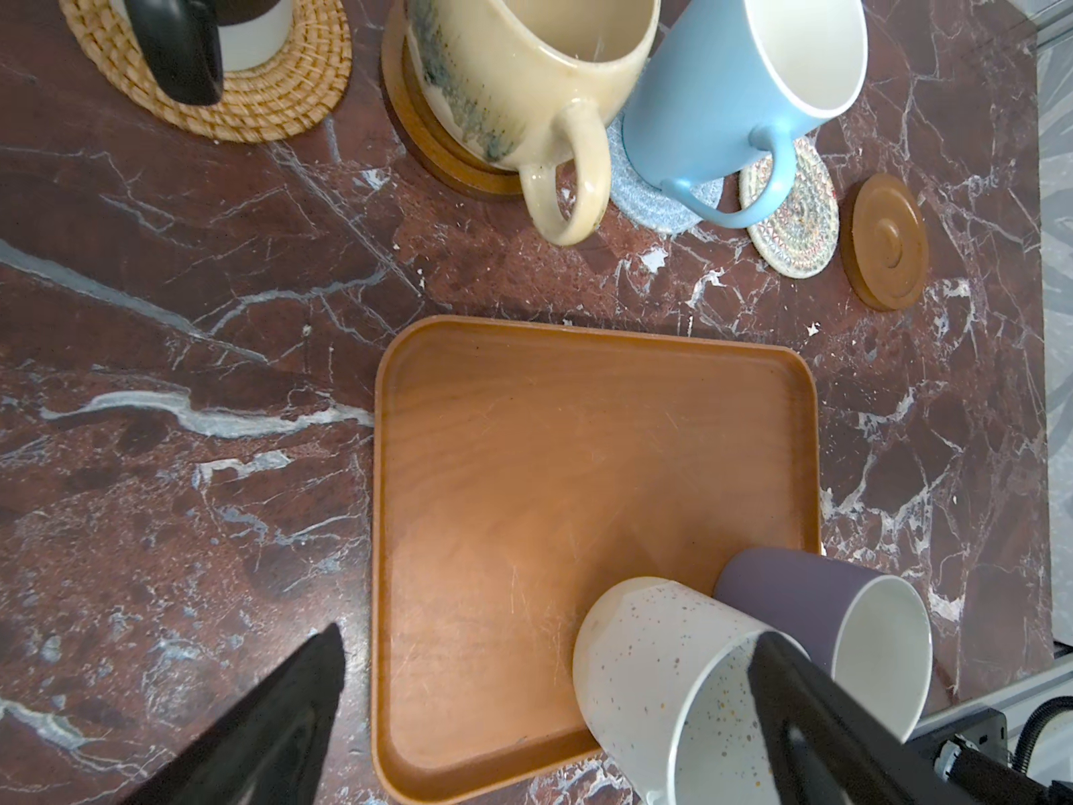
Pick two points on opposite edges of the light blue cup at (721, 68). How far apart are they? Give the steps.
True size ≈ 8.2 cm
Edge pixels: (670, 32), (810, 131)
Size in pixels = √((810 − 670)² + (131 − 32)²) = 171 px
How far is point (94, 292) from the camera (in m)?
0.181
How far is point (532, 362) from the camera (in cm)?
25.6
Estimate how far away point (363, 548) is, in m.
0.219
